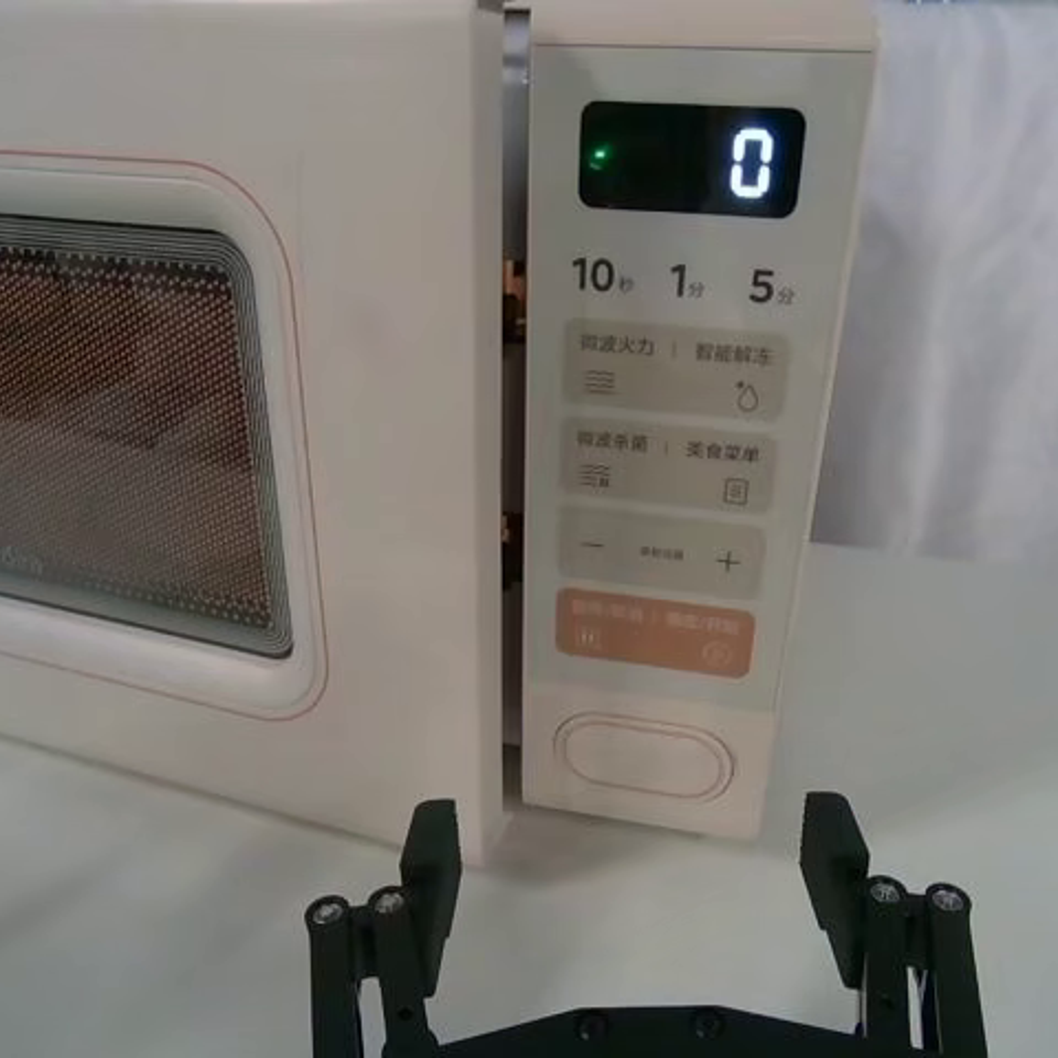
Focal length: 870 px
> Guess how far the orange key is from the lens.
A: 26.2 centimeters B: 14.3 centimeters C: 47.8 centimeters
A: 26.2 centimeters
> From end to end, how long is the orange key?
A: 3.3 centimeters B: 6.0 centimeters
B: 6.0 centimeters
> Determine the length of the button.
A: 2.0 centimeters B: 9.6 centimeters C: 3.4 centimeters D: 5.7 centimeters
D: 5.7 centimeters
